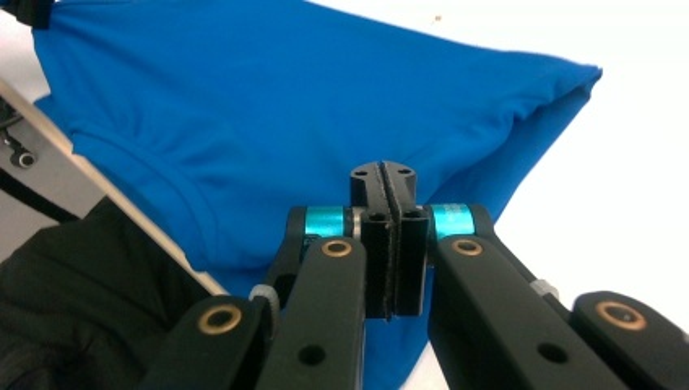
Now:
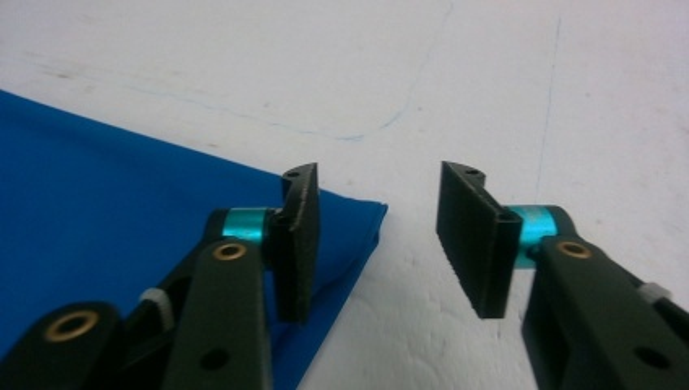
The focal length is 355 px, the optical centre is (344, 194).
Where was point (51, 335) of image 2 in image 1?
on the gripper
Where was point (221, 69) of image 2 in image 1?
out of view
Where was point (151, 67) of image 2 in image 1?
out of view
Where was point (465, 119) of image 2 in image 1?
out of view
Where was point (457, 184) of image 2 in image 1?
on the gripper
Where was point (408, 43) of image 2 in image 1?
out of view
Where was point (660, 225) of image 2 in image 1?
out of view
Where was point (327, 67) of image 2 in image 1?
out of view
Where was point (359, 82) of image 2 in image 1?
out of view
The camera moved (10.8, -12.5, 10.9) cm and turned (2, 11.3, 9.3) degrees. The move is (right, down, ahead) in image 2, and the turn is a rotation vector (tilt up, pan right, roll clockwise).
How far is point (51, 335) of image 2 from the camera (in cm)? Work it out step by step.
In image 1: it moves with the camera, so can't triangulate
Estimated depth ≈ 5.3 cm
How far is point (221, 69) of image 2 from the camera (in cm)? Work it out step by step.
In image 1: out of view, so can't triangulate
Estimated depth ≈ 22.8 cm
